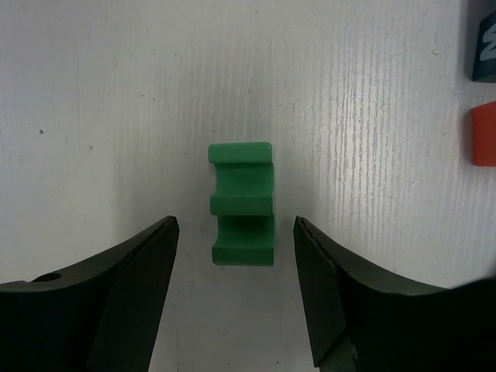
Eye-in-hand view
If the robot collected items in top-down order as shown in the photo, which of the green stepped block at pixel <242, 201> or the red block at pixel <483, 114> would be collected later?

The green stepped block

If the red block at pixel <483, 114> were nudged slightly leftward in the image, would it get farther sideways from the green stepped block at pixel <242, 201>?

No

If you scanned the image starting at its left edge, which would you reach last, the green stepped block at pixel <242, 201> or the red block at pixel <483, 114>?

The red block

